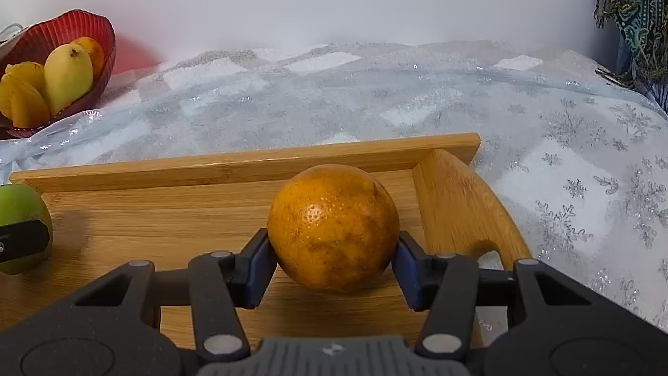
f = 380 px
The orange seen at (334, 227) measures 5 centimetres across.
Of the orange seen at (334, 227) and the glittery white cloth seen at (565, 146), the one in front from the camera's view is the orange.
